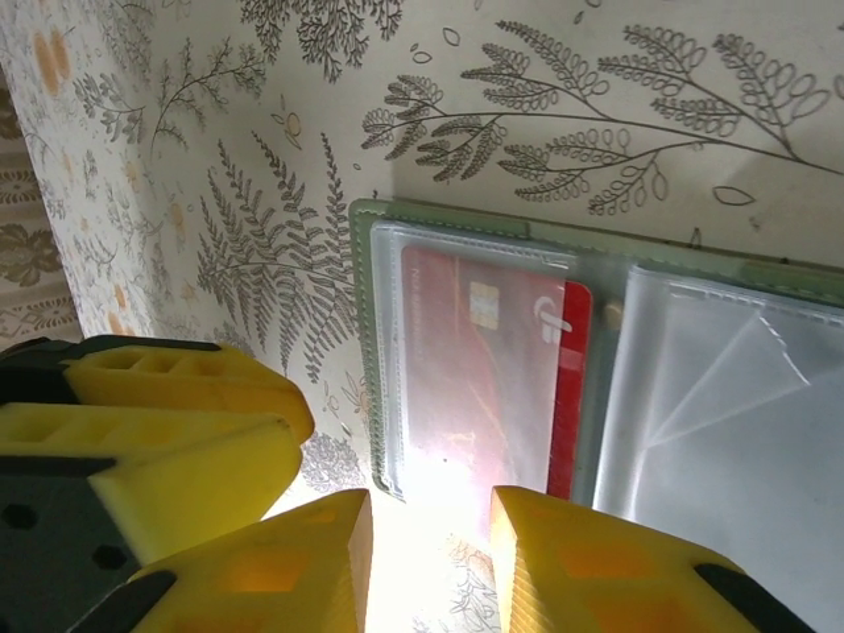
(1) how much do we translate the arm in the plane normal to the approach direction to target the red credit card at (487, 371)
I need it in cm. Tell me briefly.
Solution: Approximately 1.4 centimeters right and 0.5 centimeters up.
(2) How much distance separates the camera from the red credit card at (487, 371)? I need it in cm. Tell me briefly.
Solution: Around 12.9 centimeters.
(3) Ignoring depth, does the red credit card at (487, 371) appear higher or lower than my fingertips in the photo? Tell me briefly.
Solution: In the photo, the red credit card at (487, 371) appears higher than the fingertips.
